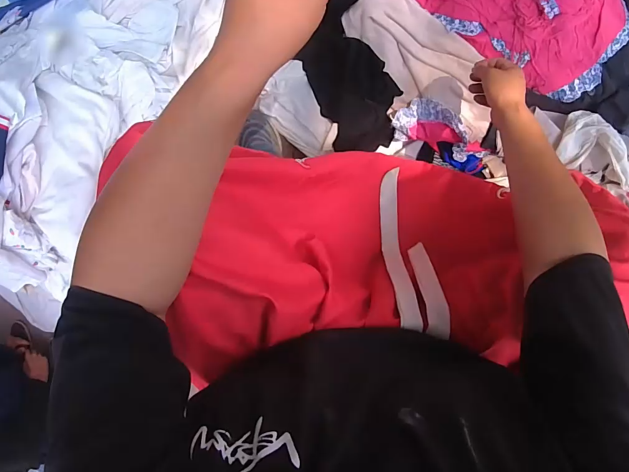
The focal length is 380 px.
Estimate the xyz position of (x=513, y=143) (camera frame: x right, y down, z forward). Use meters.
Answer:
(0.249, -0.115, 0.426)

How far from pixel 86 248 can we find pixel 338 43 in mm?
586

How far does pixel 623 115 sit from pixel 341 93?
2.129 feet

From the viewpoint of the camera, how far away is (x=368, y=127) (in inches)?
29.51

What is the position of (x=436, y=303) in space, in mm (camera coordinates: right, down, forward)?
(153, 86, 460)

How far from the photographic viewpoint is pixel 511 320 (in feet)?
1.349

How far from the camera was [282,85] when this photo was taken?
29.30 inches

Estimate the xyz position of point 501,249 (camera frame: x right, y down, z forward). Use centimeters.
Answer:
(25.7, 2.1, 48.6)

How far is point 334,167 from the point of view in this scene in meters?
0.539

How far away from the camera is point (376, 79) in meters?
0.688

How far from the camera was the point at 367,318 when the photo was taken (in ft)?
1.479

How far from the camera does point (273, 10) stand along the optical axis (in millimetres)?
215

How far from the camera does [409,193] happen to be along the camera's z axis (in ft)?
1.987

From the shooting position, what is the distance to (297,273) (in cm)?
43.6
